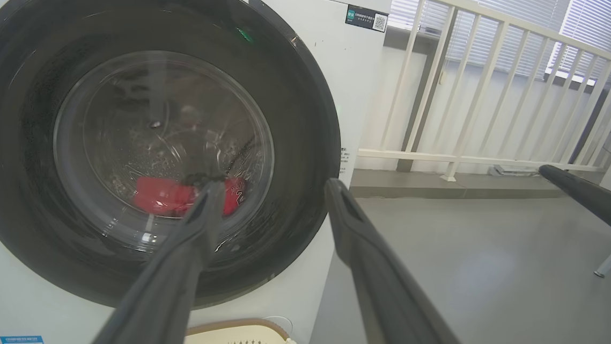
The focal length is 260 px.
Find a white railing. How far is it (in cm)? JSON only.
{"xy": [490, 156], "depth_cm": 180.2}
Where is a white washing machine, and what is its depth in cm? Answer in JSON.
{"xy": [144, 77], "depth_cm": 35.4}
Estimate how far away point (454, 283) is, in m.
0.91
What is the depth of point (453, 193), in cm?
160.9
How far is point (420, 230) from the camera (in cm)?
123.1
